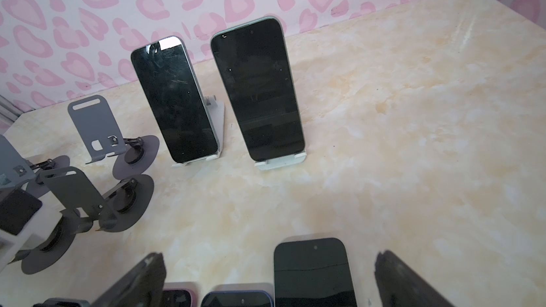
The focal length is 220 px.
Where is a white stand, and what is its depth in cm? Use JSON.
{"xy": [288, 160], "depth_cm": 27.9}
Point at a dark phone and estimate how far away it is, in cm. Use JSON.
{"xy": [314, 293], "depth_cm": 19.3}
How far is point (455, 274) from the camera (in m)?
0.18
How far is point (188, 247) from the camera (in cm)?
25.8
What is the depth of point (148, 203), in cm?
31.0
